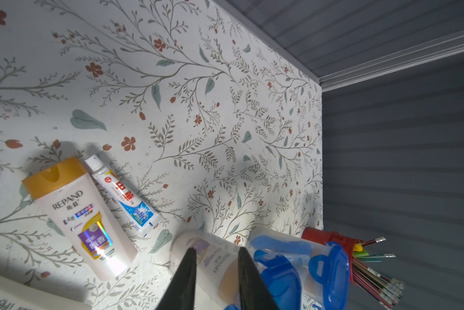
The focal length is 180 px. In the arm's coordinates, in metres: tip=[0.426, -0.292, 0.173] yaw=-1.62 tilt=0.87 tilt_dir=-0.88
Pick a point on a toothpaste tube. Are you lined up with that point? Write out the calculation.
Toothpaste tube: at (125, 197)
Where the gripper would land if lowered straight down: (134, 211)
Error right in the image ≈ -0.011 m
Error up in the image ≈ 0.016 m
Image right, in the arm's axes = (cos(yaw), sin(yaw)) = (cos(-1.62), sin(-1.62)) = (-0.049, -0.999)
Image up, in the arm's axes = (-sin(yaw), cos(yaw)) = (0.999, -0.049)
Move = error right * image right + error up * image up = -0.011 * (-0.049, -0.999) + 0.016 * (0.999, -0.049) = (0.017, 0.010) m
Goal = tip + move = (0.426, -0.292) + (0.017, 0.010) = (0.443, -0.282) m
Distance to move = sqrt(0.017^2 + 0.010^2) = 0.01972 m
Lined up (within 0.02 m)? 0.01972 < 0.02, so yes
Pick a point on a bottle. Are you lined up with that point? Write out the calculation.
Bottle: at (217, 260)
Where the gripper would land if lowered straight down: (134, 211)
Error right in the image ≈ 0.059 m
Error up in the image ≈ -0.042 m
Image right, in the arm's axes = (cos(yaw), sin(yaw)) = (cos(-1.62), sin(-1.62)) = (-0.049, -0.999)
Image up, in the arm's axes = (-sin(yaw), cos(yaw)) = (0.999, -0.049)
Move = error right * image right + error up * image up = 0.059 * (-0.049, -0.999) + (-0.042) * (0.999, -0.049) = (-0.045, -0.057) m
Goal = tip + move = (0.426, -0.292) + (-0.045, -0.057) = (0.381, -0.349) m
Distance to move = sqrt((-0.045)^2 + (-0.057)^2) = 0.073 m
Lined up (within 0.02 m)? 0.073 >= 0.02, so no
